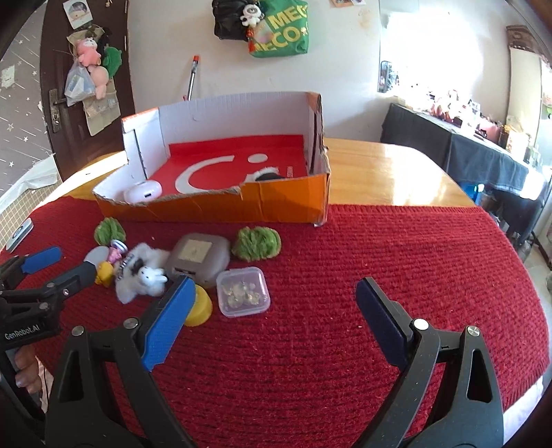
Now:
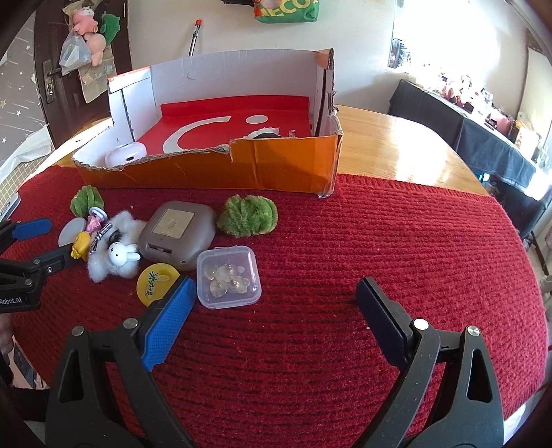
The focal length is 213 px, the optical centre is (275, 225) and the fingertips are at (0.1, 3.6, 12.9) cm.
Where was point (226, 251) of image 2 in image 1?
[240, 271]
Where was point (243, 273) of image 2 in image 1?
[254, 288]
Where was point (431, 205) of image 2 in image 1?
[415, 223]
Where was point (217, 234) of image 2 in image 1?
[232, 259]
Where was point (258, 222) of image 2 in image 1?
[265, 248]
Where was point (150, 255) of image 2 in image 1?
[176, 276]
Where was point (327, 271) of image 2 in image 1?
[324, 284]
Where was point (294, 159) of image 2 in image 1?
[292, 196]
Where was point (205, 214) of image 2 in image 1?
[220, 243]
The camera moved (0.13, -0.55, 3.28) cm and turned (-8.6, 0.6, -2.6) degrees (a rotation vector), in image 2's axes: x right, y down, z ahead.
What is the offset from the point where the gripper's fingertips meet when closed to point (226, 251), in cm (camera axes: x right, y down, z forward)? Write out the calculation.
In image 1: (240, 271)
Lens distortion: small
Corrected for the turn = (240, 271) rotated by (8.6, -0.6, 2.6) degrees = (237, 237)
Shift in y = 237 - 251 = -14 px
Pixels from centre = 237 - 225 = 12 px
Depth = (focal length · move down - pixels from centre · move ahead) / shift = (213 · (-0.55) - 12 · 3.28) / (-14) = (-117.15 - 39.36) / (-14) = -156.51 / (-14) = 11.2 cm
Right of the camera = (x - centre x) · depth / focal length = (226 - 275) · 11.2 / 213 = -2.6 cm
Down from the camera = (y - centre y) · depth / focal length = (251 - 225) · 11.2 / 213 = 1.4 cm
Offset = (right, down, depth) - fingertips = (-2.6, 1.4, 11.2) - (0.1, 3.6, 12.9) = (-2.7, -2.2, -1.7) cm
Between the fingers? no
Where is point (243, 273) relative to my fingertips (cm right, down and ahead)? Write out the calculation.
In image 1: (254, 288)
Lens distortion: small
Corrected for the turn = (254, 288) rotated by (8.6, -0.6, 2.6) degrees = (250, 254)
Shift in y = 254 - 273 = -19 px
Pixels from centre = 254 - 225 = 29 px
Depth = (focal length · move down - pixels from centre · move ahead) / shift = (213 · (-0.55) - 29 · 3.28) / (-19) = (-117.15 - 95.12) / (-19) = -212.27 / (-19) = 11.2 cm
Right of the camera = (x - centre x) · depth / focal length = (243 - 275) · 11.2 / 213 = -1.7 cm
Down from the camera = (y - centre y) · depth / focal length = (273 - 225) · 11.2 / 213 = 2.5 cm
Offset = (right, down, depth) - fingertips = (-1.7, 2.5, 11.2) - (0.1, 3.6, 12.9) = (-1.8, -1.1, -1.7) cm
Between the fingers? maybe
